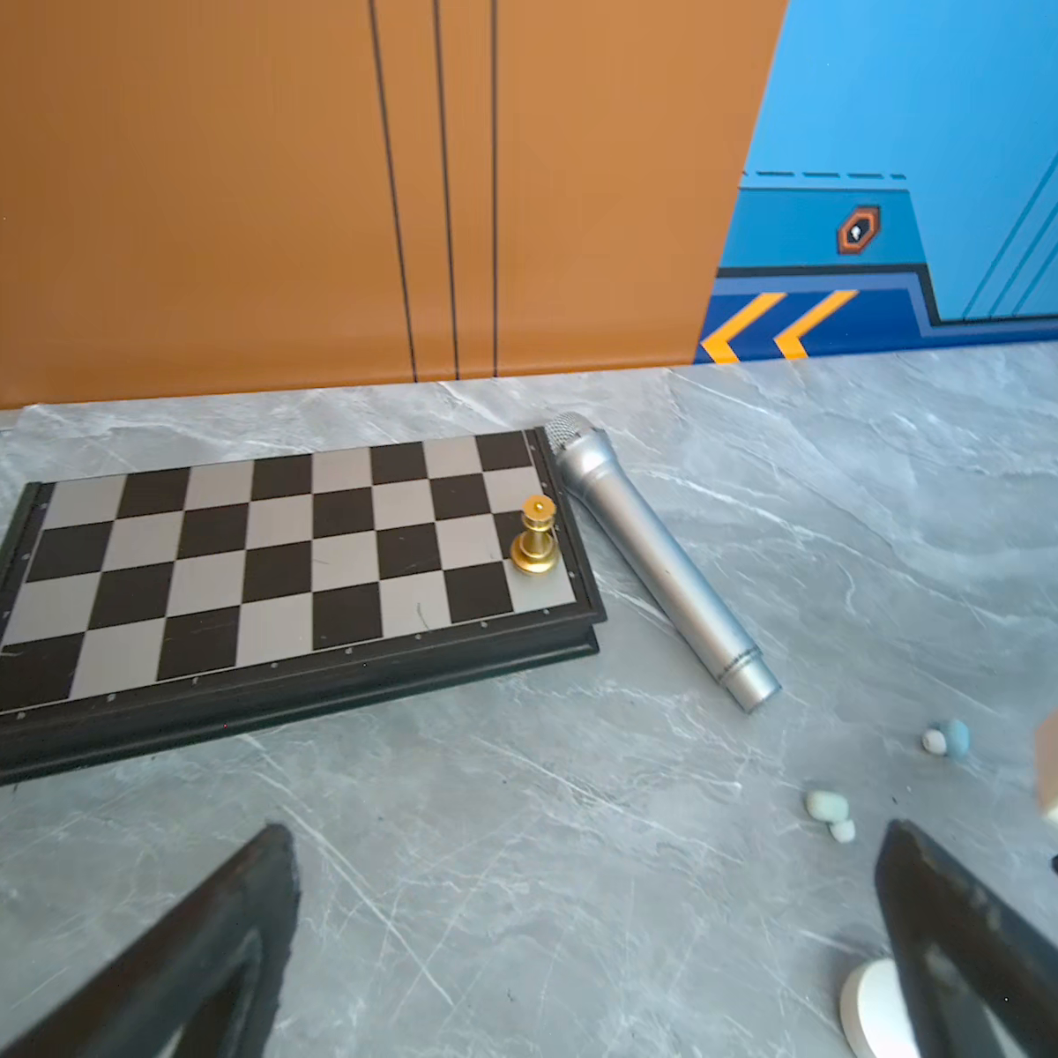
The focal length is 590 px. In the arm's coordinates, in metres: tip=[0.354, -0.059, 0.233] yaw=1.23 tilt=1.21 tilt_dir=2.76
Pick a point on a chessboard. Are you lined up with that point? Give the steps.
Chessboard: at (276, 567)
Going straight down, the gripper lands at: (529, 1016)
Error right in the picture: about -0.155 m
Error up in the picture: about 0.185 m
Picture right, in the arm's axes = (cos(yaw), sin(yaw)) = (cos(1.23), sin(1.23)) = (0.334, 0.942)
Picture up, in the arm's axes = (-sin(yaw), cos(yaw)) = (-0.942, 0.334)
Move = error right * picture right + error up * picture up = -0.155 * (0.334, 0.942) + 0.185 * (-0.942, 0.334) = (-0.226, -0.084) m
New position = tip + move = (0.354, -0.059) + (-0.226, -0.084) = (0.128, -0.143) m
Length of the move = sqrt((-0.226)^2 + (-0.084)^2) = 0.241 m
Lined up (within 0.02 m)? 0.241 >= 0.02, so no
